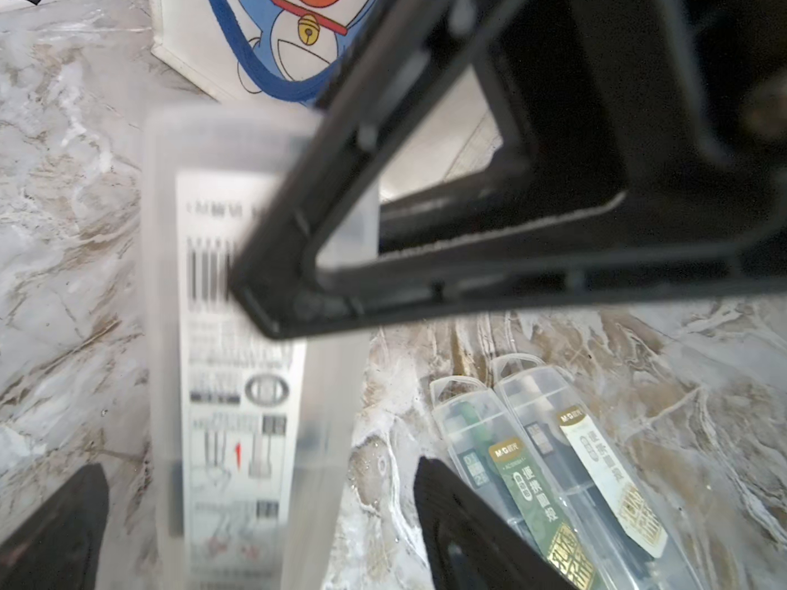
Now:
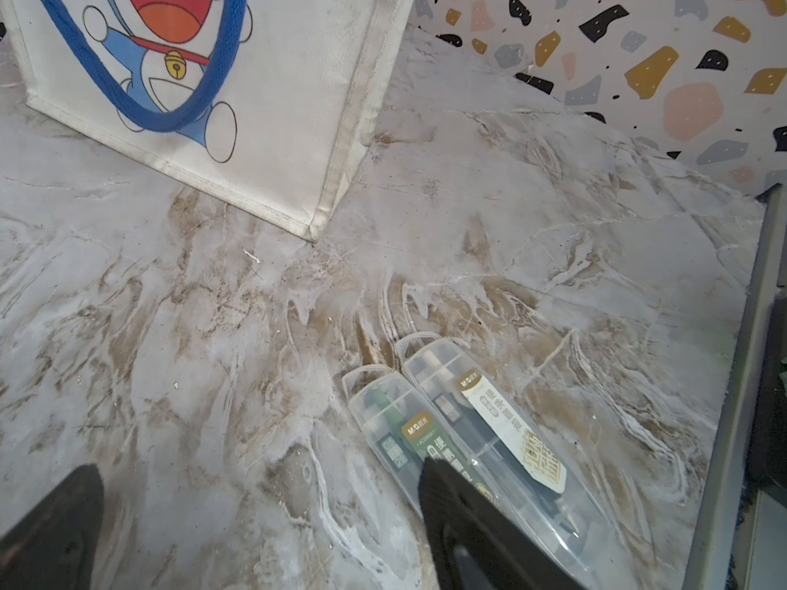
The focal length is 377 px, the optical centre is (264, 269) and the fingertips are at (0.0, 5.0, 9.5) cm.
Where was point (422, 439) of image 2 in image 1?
[509, 464]
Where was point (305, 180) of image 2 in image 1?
[424, 170]
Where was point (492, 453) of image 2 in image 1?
[583, 496]
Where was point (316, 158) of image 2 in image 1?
[443, 150]
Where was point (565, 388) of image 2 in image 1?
[678, 448]
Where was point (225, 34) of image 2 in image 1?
[375, 5]
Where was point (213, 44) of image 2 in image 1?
[354, 13]
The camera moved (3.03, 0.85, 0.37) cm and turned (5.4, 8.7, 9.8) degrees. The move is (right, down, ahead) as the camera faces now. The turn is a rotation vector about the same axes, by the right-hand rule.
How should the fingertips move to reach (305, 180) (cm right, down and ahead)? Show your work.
Match in image 1: (424, 170)
Lens distortion: small
With the camera's turn undone = (424, 170) rotated by (-5.4, -8.7, -9.8) degrees = (343, 192)
Parallax in x = 343 - 305 = 38 px
Pixels from centre = 343 - 264 = 79 px
Depth = (focal length × move right - pixels from centre × move ahead) / parallax = (377 × 3.03 - 79 × 0.37) / 38 = (1142.31 - 29.23) / 38 = 1113.08 / 38 = 29.3 cm
Right of the camera ≈ 3.1 cm
Down from the camera ≈ -6.5 cm
From the fingertips = (right, down, depth) - fingertips = (3.1, -6.5, 29.3) - (0.0, 5.0, 9.5) = (3.1, -11.5, 19.8) cm
Between the fingers? no
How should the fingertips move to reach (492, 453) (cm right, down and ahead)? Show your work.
Match in image 1: (583, 496)
Lens distortion: small
With the camera's turn undone = (583, 496) rotated by (-5.4, -8.7, -9.8) degrees = (542, 466)
Parallax in x = 542 - 492 = 50 px
Pixels from centre = 542 - 264 = 278 px
Depth = (focal length × move right - pixels from centre × move ahead) / parallax = (377 × 3.03 - 278 × 0.37) / 50 = (1142.31 - 102.86) / 50 = 1039.45 / 50 = 20.8 cm
Right of the camera ≈ 12.6 cm
Down from the camera ≈ 9.5 cm
From the fingertips = (right, down, depth) - fingertips = (12.6, 9.5, 20.8) - (0.0, 5.0, 9.5) = (12.6, 4.5, 11.3) cm
Between the fingers? no
